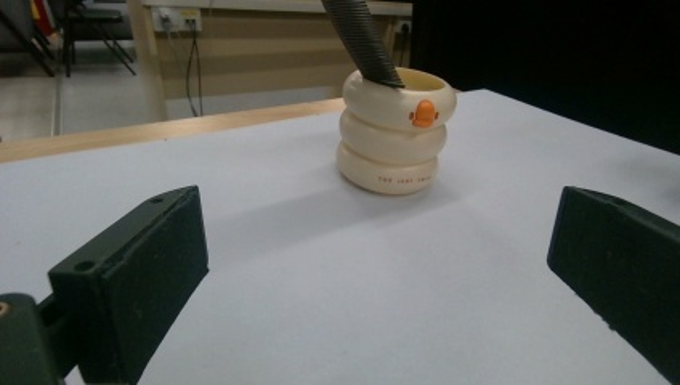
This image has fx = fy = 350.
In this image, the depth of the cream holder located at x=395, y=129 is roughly 0.292 meters.
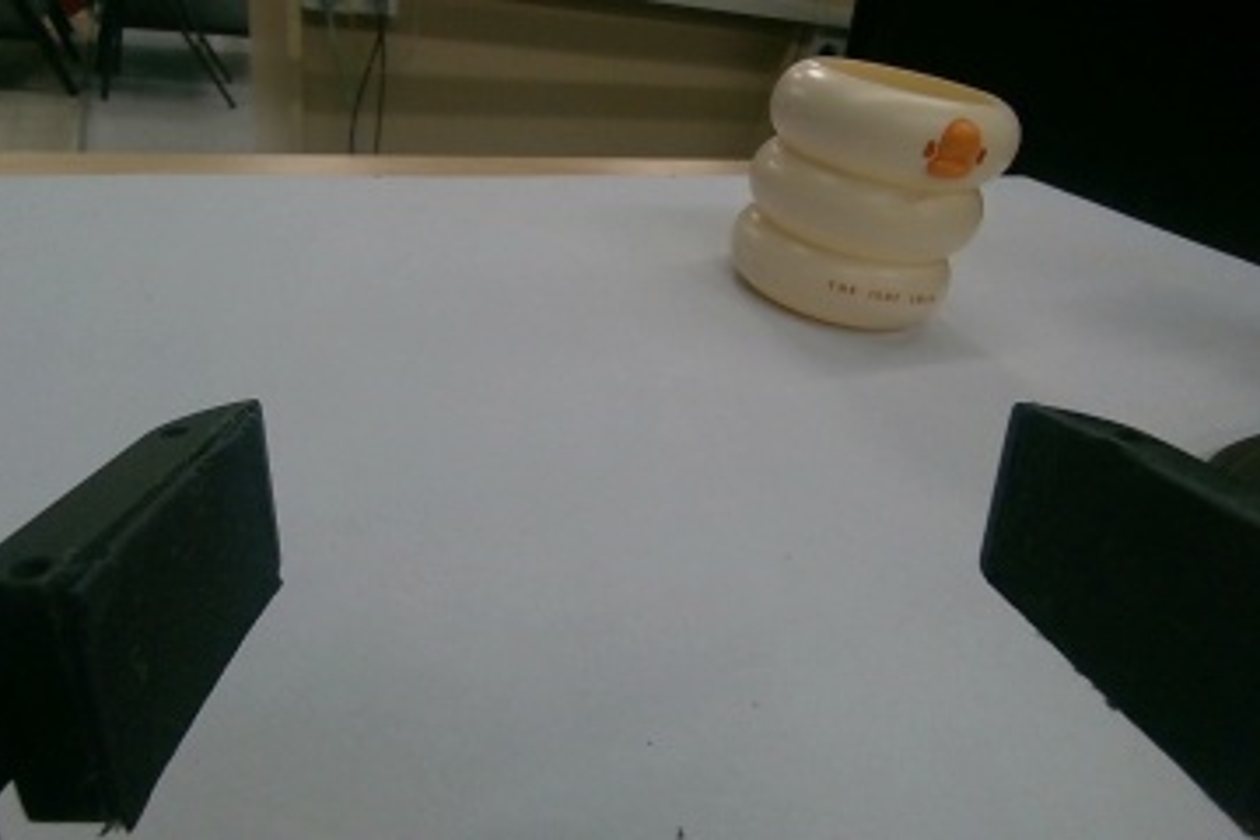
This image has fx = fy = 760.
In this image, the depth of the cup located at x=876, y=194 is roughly 0.308 meters.
